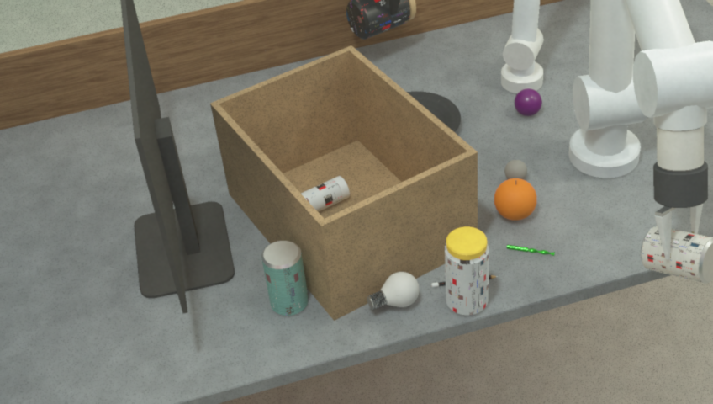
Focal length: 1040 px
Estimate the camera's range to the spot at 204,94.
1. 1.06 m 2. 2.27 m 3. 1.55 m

2.

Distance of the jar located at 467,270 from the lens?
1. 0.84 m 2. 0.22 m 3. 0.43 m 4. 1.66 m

4.

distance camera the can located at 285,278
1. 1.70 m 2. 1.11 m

1.

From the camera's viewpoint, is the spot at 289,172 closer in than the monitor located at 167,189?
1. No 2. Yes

1.

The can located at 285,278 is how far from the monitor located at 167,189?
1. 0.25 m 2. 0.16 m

1.

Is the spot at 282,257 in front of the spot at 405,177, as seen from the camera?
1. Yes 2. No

1.

